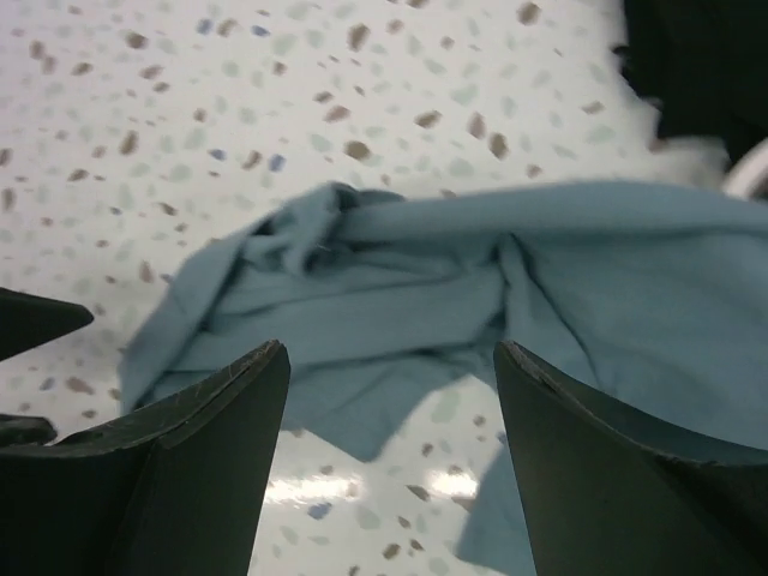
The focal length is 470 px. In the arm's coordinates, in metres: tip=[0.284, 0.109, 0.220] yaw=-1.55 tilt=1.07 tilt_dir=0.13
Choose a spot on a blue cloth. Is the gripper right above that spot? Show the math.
Blue cloth: pixel (633, 285)
Spot straight below the gripper: (450, 370)
Error right in the picture ≈ 0.105 m
Error up in the picture ≈ 0.041 m
Picture right, in the arm's axes = (cos(yaw), sin(yaw)) = (cos(-1.55), sin(-1.55)) = (0.021, -1.000)
Picture up, in the arm's axes = (-sin(yaw), cos(yaw)) = (1.000, 0.021)
Move = error right * picture right + error up * picture up = 0.105 * (0.021, -1.000) + 0.041 * (1.000, 0.021) = (0.043, -0.104) m
Goal = tip + move = (0.284, 0.109) + (0.043, -0.104) = (0.327, 0.005) m
Length of the move = sqrt(0.043^2 + (-0.104)^2) = 0.113 m
Lined up (within 0.02 m)? 0.113 >= 0.02, so no
